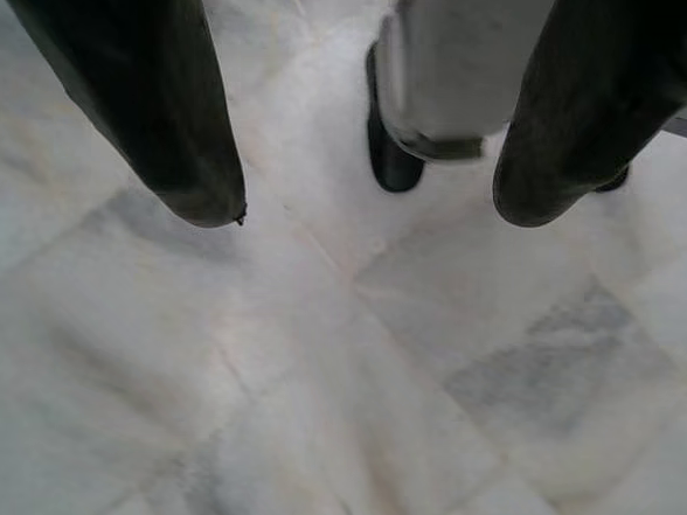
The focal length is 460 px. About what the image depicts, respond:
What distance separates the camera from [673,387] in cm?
61.1

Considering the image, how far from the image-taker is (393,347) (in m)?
0.62

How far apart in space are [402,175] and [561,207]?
1.687 ft

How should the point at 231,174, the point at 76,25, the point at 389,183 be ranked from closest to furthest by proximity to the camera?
the point at 76,25
the point at 231,174
the point at 389,183

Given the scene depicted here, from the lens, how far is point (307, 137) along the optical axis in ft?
2.03

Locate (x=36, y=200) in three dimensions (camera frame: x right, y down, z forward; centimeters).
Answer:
(-41.6, -7.8, 63.9)

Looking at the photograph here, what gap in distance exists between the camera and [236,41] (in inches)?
24.36

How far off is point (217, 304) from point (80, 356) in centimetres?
20.3

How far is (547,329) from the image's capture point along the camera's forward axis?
615 mm

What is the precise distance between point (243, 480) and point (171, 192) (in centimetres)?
64.2

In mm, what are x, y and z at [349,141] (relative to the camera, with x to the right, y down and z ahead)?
(10, -153, 616)

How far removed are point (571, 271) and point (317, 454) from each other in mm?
421

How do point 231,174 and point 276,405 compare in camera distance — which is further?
point 276,405

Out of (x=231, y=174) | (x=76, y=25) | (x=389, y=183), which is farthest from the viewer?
(x=389, y=183)

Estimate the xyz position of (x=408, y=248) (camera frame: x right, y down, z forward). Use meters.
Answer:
(0.087, -0.013, 0.618)

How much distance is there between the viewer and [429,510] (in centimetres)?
62.1

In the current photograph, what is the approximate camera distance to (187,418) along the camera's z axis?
0.63 meters

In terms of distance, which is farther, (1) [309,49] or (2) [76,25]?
(1) [309,49]

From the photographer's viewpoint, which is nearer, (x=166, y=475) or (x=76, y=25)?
(x=76, y=25)

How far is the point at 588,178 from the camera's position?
0.07 meters

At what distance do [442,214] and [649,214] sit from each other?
0.915ft

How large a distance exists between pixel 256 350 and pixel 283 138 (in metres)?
0.29

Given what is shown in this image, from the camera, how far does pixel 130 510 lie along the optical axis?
0.64m
